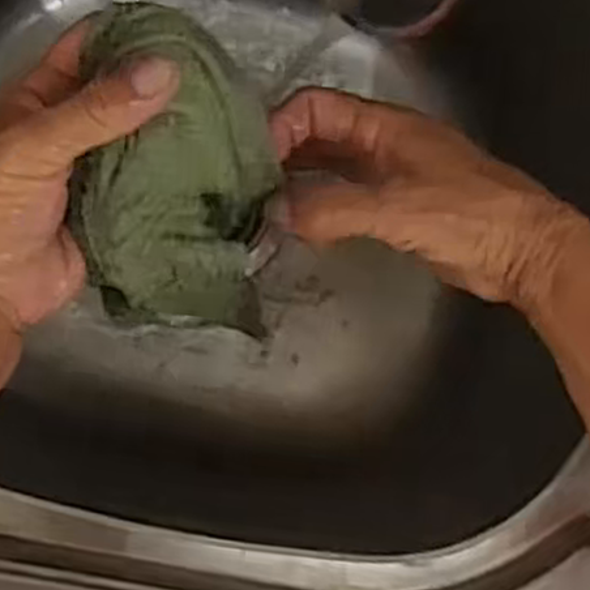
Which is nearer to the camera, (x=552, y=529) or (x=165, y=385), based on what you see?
(x=552, y=529)

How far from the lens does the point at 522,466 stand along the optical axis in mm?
543

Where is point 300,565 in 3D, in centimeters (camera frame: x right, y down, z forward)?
(0.1, 10.8, 42.8)

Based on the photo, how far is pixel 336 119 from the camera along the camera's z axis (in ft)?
1.45

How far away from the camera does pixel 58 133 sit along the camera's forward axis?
0.34 m

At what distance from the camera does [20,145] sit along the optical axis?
1.134 ft

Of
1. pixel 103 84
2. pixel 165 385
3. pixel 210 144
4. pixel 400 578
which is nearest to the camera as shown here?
pixel 103 84

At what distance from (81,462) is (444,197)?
0.29m

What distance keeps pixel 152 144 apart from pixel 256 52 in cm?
25.7

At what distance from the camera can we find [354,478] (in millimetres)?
596

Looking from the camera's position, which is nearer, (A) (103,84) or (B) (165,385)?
(A) (103,84)

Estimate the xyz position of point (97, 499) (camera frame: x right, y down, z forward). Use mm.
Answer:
(-115, 117, 592)

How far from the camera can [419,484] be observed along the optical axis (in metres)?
0.56

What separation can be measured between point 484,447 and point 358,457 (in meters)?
0.08

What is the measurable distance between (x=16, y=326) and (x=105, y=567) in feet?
0.36

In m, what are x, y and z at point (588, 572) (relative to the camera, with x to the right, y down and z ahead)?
(0.131, 0.124, 0.500)

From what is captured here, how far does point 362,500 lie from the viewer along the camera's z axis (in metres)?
0.58

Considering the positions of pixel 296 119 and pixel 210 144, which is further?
pixel 296 119

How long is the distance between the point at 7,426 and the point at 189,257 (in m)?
0.24

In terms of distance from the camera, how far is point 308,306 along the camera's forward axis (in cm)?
60.9

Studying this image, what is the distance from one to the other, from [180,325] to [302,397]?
8.1 centimetres

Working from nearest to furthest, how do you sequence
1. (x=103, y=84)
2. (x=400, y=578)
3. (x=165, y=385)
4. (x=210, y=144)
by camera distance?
1. (x=103, y=84)
2. (x=210, y=144)
3. (x=400, y=578)
4. (x=165, y=385)

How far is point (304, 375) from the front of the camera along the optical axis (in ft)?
1.98
